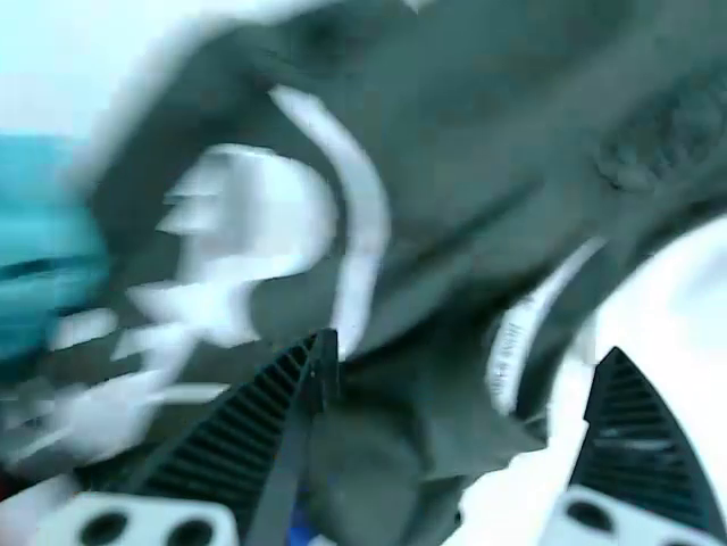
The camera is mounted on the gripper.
**Question:** need distance the spot at column 76, row 18 to the spot at column 574, row 511
Measure in mm. Write numbers in words.
**Answer:** Two hundred millimetres.

**Question:** depth from camera for the spot at column 574, row 511
Measure in mm. Write numbers in words.
**Answer:** Sixty-eight millimetres.

**Question:** Is the spot at column 184, row 56 nearer to the point the photo was taken from than the spot at column 178, row 486? Yes or no?
**Answer:** No.

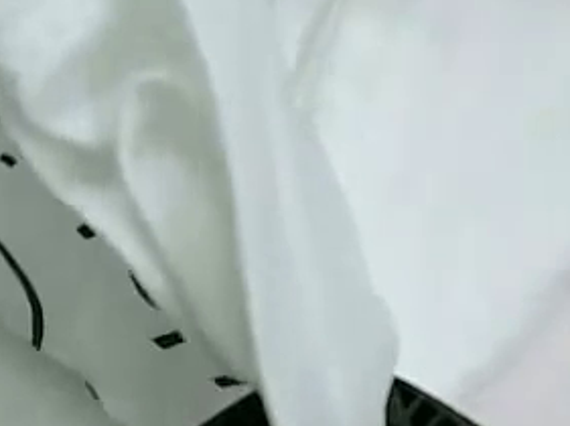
**Question:** need distance the spot at column 319, row 59 to the white shirt seen at column 556, row 47
Measure in mm. Write numbers in words.
**Answer:** Fifty-three millimetres.

**Question:** depth from camera for the spot at column 134, row 143
Measure in mm. Write numbers in words.
**Answer:** One hundred forty-seven millimetres.

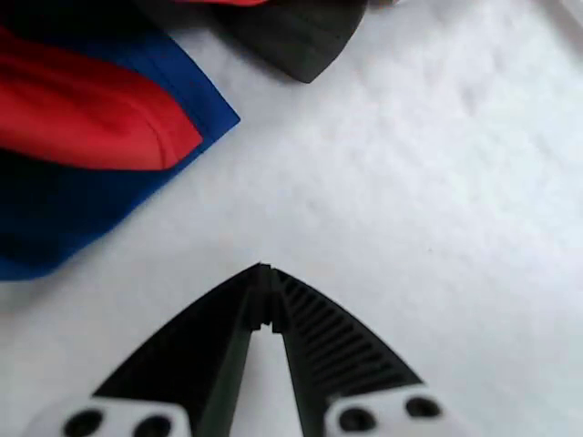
**Question:** need distance the spot at column 541, row 167 to the folded blue cloth seen at column 82, row 210
Measure in mm. Write numbers in words.
**Answer:** One hundred sixty-six millimetres.

**Question:** depth from camera for the folded blue cloth seen at column 82, row 210
Measure in mm. Write numbers in words.
**Answer:** One hundred forty-four millimetres.

